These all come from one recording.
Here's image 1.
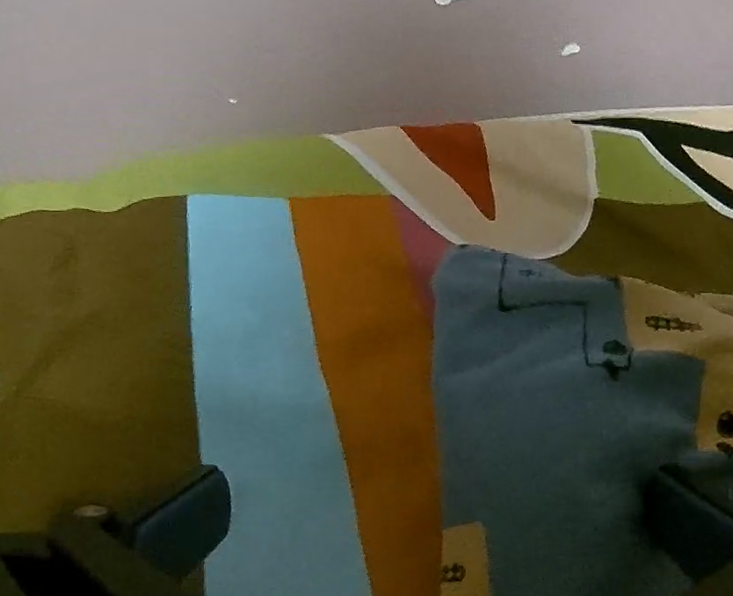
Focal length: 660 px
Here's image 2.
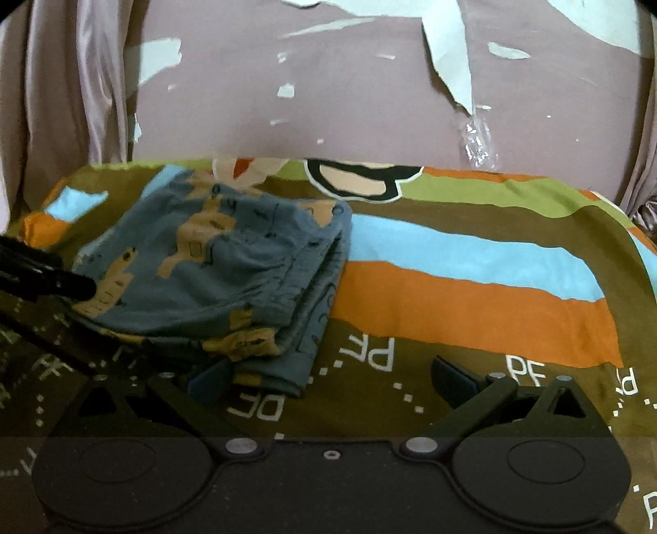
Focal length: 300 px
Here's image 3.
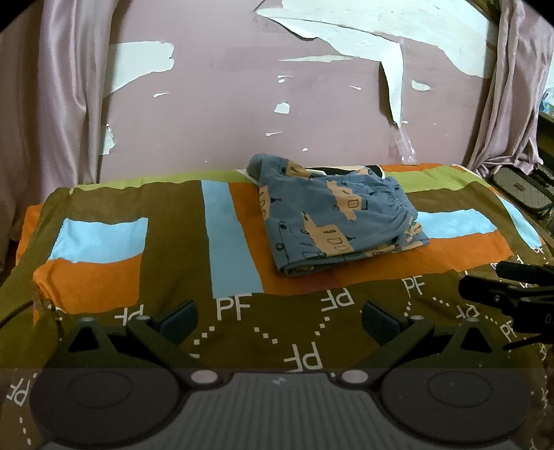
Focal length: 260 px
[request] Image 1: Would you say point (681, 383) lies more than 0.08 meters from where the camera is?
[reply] yes
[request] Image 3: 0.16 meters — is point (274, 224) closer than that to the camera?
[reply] no
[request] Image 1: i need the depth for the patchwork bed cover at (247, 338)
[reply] 0.215 meters
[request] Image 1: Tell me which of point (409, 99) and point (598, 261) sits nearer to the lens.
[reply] point (598, 261)
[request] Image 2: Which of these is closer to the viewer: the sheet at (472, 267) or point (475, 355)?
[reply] point (475, 355)
